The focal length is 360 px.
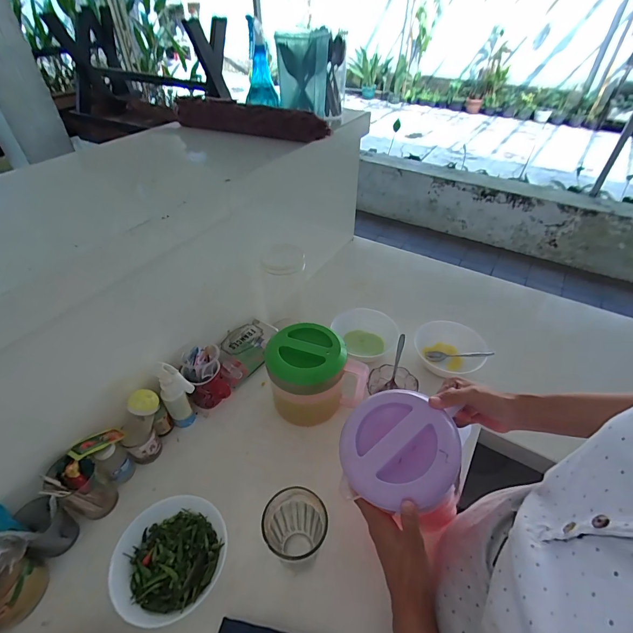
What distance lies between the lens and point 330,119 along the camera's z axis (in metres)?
0.860

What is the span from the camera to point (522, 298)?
1001mm

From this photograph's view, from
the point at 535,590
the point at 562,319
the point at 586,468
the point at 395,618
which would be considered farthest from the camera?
the point at 562,319

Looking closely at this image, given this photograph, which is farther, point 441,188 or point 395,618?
point 441,188

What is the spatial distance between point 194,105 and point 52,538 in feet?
2.646

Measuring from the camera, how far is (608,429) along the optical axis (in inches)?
10.26

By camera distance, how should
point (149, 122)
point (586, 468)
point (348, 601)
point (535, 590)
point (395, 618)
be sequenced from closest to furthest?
1. point (535, 590)
2. point (586, 468)
3. point (395, 618)
4. point (348, 601)
5. point (149, 122)

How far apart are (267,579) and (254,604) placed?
30 mm

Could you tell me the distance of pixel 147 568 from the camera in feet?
1.557

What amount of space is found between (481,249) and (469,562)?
2392 mm

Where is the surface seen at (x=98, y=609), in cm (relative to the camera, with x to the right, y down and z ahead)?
(-27.8, 37.3, 45.3)

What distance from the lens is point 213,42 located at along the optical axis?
154.6cm

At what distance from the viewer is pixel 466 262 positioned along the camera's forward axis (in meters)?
2.389

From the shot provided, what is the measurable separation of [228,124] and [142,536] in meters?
0.766

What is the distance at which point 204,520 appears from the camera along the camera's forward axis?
518 mm

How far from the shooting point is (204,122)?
77.6cm

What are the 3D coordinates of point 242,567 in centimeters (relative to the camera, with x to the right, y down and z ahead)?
(-10.2, 34.4, 48.8)

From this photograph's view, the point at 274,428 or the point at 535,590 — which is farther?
the point at 274,428

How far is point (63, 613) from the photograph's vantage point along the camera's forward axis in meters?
0.457

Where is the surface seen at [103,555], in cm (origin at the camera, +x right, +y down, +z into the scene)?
(-30.6, 34.3, 51.0)

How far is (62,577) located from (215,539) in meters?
0.220

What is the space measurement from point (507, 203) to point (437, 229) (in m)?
0.452

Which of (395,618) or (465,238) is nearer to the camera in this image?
(395,618)
